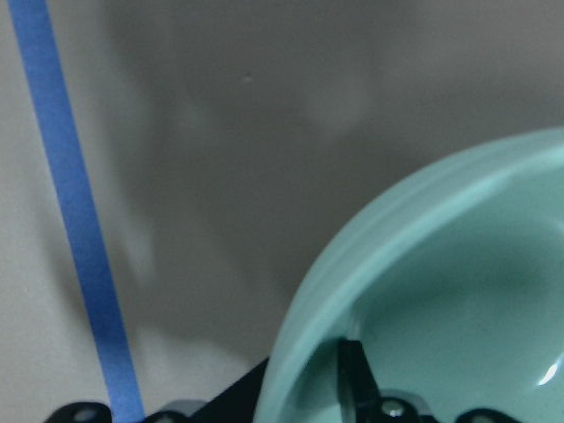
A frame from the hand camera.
### farther from camera: the surface at <448, 273> or the surface at <291, 356>?
The surface at <448, 273>.

### Which is farther away in this picture, the surface at <382, 220> or the surface at <469, 288>?
The surface at <469, 288>.

### I want to know how far the surface at <443, 46> is from the camera. Roughly is fine.
0.15 m.

